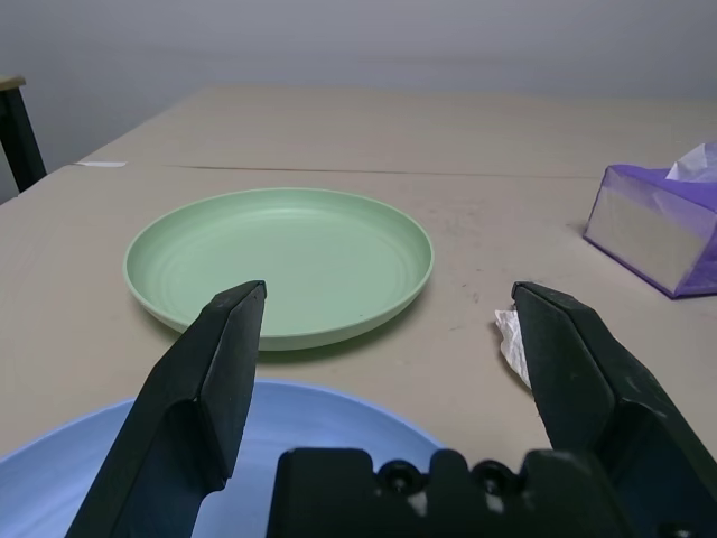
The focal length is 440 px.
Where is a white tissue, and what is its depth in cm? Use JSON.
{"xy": [506, 318], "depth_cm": 26.2}
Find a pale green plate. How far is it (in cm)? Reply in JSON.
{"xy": [342, 260], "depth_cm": 30.9}
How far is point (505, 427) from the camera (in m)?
0.196
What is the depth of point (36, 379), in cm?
21.3
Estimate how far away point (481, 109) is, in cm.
88.2
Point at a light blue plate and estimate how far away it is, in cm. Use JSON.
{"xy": [46, 479], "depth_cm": 15.3}
